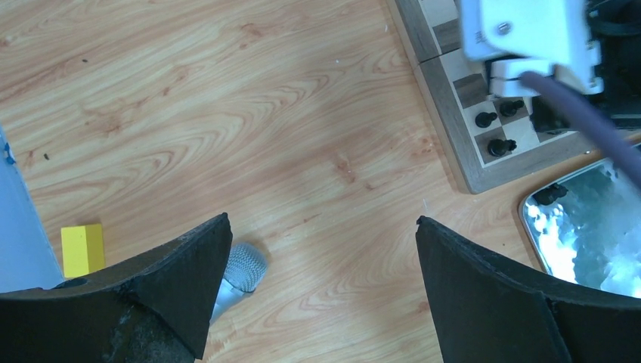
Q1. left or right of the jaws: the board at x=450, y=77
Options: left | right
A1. right

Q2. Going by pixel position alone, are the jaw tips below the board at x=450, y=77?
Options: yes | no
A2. yes

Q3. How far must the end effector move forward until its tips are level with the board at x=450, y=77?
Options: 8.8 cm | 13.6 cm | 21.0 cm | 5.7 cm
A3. 21.0 cm

